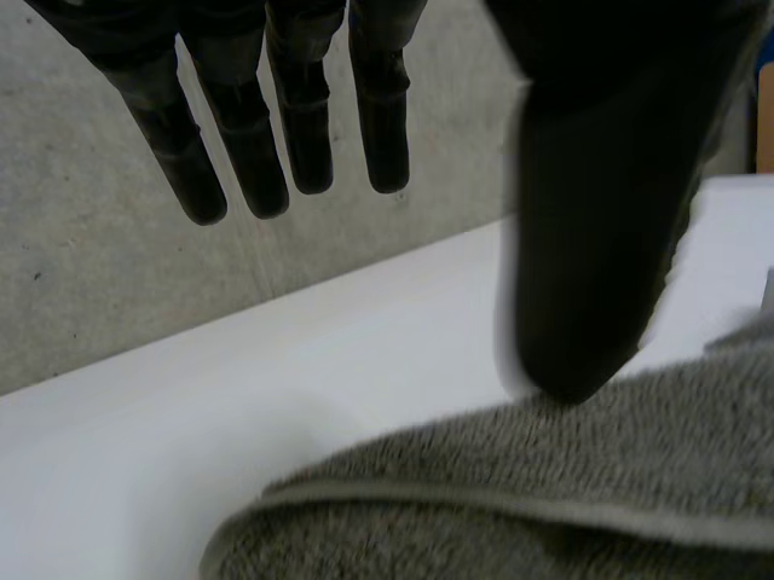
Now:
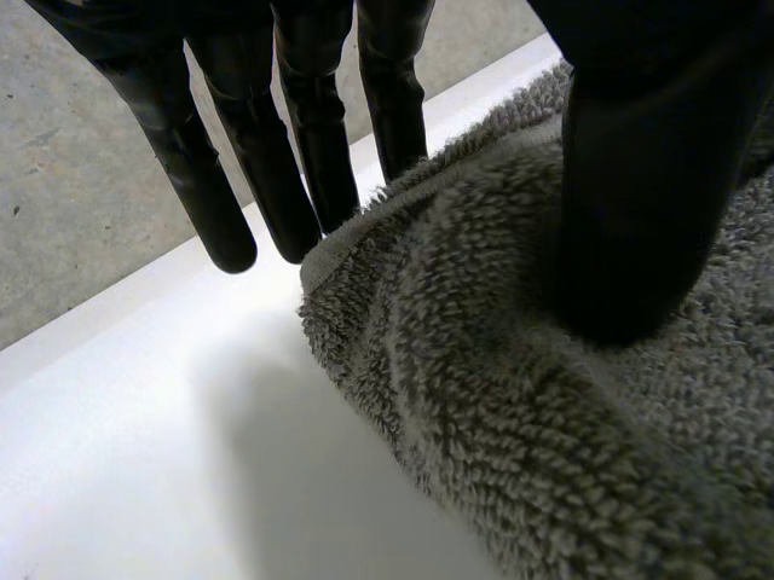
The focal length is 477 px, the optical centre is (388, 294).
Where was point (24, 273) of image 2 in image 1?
[24, 335]
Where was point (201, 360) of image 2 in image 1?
[162, 483]
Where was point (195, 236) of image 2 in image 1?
[195, 327]
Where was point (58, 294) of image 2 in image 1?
[50, 359]
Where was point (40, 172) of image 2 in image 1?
[70, 246]
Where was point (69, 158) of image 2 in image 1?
[100, 238]
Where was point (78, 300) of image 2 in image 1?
[66, 368]
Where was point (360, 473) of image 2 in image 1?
out of view
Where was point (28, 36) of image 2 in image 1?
[99, 134]
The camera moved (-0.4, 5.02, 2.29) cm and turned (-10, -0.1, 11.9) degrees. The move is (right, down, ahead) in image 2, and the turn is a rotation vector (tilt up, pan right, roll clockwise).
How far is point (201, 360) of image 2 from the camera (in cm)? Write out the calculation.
In image 1: (162, 483)
Lens distortion: small
Corrected for the turn = (162, 483) rotated by (10, 0.1, -11.9) degrees = (209, 432)
Parallax in y = 432 − 360 = 72 px
Pixels from centre = 432 − 294 = 138 px
Depth = (focal length × move down − pixels from centre × move ahead) / parallax = (477 × 5.02 − 138 × 2.29) / 72 = (2394.54 − 316.02) / 72 = 2078.52 / 72 = 28.9 cm
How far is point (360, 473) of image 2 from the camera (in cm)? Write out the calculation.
In image 1: out of view, so can't triangulate
Estimated depth ≈ 19.2 cm
